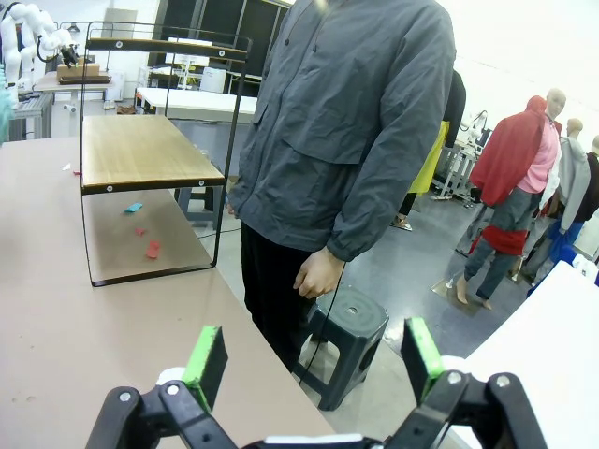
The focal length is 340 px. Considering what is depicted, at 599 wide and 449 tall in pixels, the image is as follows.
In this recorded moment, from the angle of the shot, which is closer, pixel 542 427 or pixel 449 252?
pixel 542 427

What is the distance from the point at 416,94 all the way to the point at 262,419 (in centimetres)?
51.9

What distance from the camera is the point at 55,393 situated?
0.896 ft

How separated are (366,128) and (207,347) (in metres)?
0.539

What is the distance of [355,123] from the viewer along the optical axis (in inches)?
22.72

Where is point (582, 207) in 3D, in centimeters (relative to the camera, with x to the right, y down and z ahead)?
(267.4, -25.4, 236.8)

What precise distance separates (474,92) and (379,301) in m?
4.765

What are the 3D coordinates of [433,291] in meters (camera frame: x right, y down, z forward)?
(0.973, 0.417, 2.296)

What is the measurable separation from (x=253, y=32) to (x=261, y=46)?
1.211 ft

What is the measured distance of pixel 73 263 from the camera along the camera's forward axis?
45.9cm

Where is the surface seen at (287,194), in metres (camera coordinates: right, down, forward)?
(-0.024, -0.080, 0.672)

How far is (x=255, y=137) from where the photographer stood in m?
0.735

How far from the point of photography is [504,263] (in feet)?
6.824

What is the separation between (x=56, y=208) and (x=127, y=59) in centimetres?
568.3

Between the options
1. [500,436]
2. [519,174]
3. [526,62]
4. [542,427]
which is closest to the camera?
[500,436]

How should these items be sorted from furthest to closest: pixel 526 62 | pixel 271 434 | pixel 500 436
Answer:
pixel 526 62
pixel 271 434
pixel 500 436

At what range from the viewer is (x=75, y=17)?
3.669 metres

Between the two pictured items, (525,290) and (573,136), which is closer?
(573,136)

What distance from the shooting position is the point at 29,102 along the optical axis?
1.723 meters

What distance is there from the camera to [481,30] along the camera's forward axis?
4.392 metres

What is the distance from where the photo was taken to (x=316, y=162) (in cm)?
62.5

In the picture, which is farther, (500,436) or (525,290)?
(525,290)

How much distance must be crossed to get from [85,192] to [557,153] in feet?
8.030
